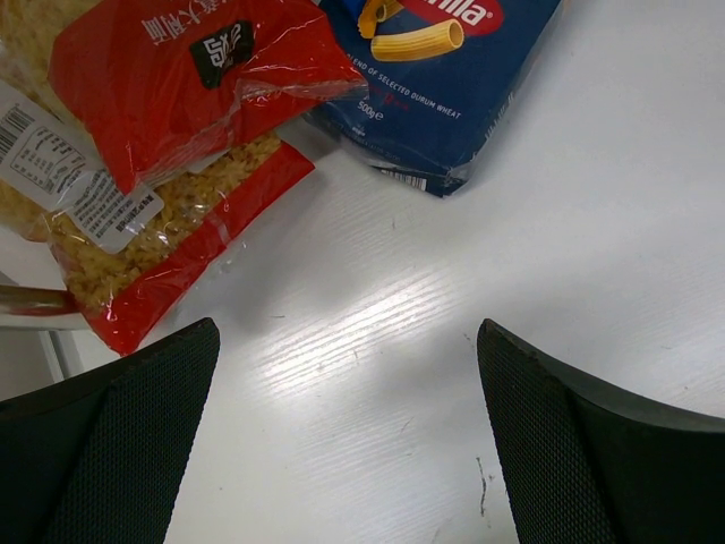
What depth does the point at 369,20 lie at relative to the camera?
0.285m

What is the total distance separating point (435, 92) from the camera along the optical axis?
28.7 cm

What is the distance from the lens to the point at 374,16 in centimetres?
28.7

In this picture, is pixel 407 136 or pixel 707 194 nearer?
pixel 407 136

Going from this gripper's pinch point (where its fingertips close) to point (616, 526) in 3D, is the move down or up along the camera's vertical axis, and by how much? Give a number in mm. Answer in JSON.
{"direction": "down", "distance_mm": 23}

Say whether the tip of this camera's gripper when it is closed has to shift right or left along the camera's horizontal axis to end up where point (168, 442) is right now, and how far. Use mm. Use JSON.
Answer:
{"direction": "left", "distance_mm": 43}

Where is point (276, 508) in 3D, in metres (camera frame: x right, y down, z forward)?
(-0.065, 0.177, 0.337)

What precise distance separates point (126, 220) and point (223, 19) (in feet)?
0.402

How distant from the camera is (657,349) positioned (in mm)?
309

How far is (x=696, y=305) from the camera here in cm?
30.8

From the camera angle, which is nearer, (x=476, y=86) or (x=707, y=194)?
(x=476, y=86)

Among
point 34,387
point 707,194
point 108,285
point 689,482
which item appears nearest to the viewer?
point 689,482

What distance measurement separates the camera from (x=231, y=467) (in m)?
0.346

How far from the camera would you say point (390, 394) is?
334 mm

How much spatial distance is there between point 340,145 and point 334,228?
0.065m

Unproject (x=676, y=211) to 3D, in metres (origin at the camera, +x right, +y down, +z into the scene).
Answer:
(0.227, -0.047, 0.317)

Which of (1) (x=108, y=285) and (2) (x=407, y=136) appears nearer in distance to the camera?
(1) (x=108, y=285)

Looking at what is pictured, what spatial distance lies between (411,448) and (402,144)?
0.216 meters

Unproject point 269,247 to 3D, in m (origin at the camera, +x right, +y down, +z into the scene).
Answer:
(-0.076, -0.023, 0.362)

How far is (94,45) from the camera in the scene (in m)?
0.219

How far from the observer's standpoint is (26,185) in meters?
0.247

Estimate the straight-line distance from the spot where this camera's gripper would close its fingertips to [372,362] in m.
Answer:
0.196

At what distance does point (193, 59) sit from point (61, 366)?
32.1 centimetres

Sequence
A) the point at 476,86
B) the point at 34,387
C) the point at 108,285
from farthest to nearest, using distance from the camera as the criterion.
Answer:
the point at 34,387
the point at 476,86
the point at 108,285

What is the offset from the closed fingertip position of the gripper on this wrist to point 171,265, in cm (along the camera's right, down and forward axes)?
(-10.7, -2.3, 11.3)

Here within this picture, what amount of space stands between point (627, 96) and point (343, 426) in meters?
0.328

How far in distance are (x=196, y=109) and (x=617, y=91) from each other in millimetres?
303
